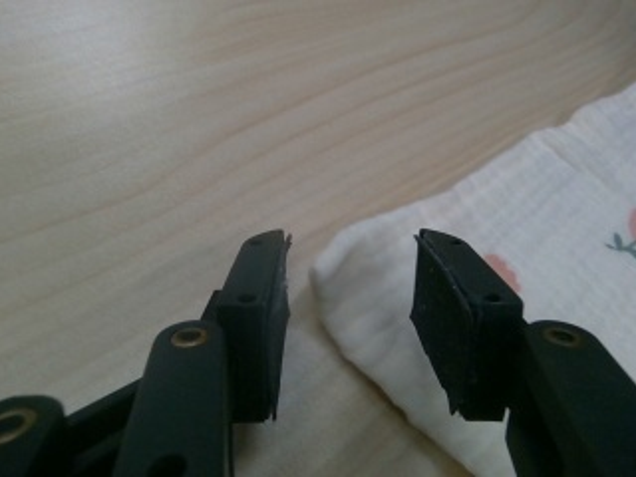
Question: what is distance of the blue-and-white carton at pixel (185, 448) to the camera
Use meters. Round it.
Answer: I can't see the blue-and-white carton here.

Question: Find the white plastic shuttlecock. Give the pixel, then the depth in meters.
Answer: I can't answer that: there isn't a white plastic shuttlecock in the photo.

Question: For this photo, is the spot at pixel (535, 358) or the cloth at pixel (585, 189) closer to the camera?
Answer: the spot at pixel (535, 358)

